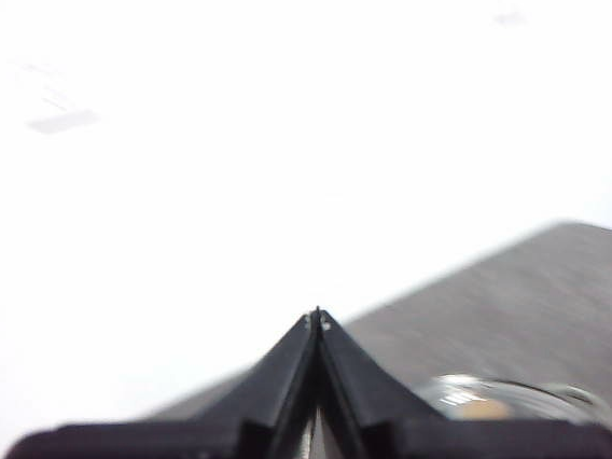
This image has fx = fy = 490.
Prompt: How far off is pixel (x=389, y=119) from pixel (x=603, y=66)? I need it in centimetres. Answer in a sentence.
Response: The straight-line distance between pixel (x=603, y=66) and pixel (x=389, y=119) is 55.1 centimetres.

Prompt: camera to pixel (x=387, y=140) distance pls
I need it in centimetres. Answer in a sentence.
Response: Along the camera's viewing axis, pixel (x=387, y=140) is 90.8 centimetres out.

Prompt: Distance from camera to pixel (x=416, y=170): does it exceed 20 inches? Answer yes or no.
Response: Yes

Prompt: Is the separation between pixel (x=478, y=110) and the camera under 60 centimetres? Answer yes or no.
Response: No

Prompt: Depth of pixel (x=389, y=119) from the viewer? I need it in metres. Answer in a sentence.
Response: Seen from the camera, pixel (x=389, y=119) lies at a depth of 0.900 metres.

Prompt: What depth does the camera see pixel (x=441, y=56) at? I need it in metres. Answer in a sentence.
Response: Looking through the camera, pixel (x=441, y=56) is about 0.907 metres away.

